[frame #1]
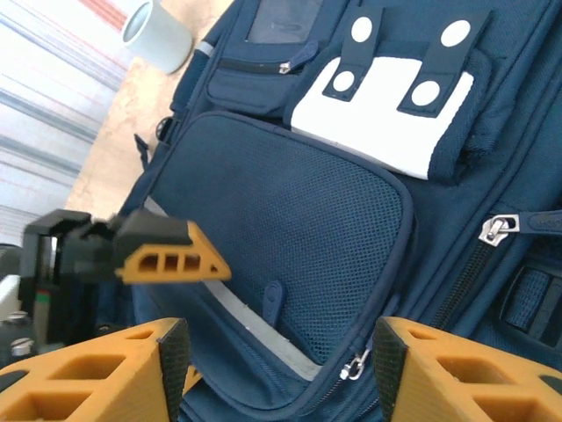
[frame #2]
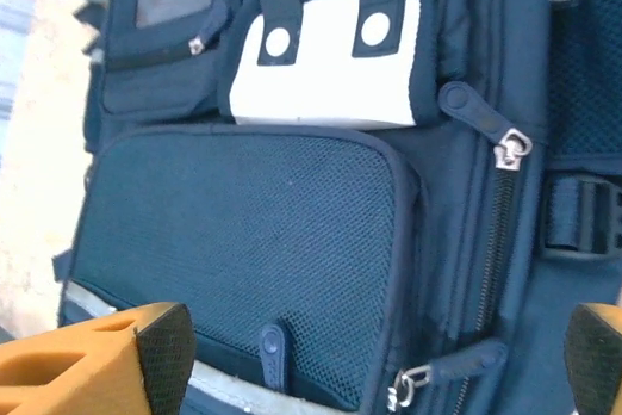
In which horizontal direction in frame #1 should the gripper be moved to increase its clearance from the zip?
left
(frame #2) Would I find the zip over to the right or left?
left
